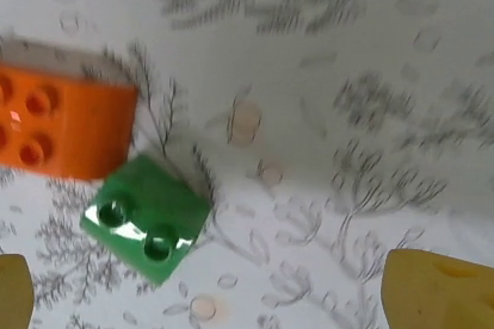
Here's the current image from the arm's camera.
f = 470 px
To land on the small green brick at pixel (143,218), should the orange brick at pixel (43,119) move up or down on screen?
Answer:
down
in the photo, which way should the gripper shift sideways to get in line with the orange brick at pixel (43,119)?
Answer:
left
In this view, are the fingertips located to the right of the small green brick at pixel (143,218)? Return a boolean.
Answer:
true
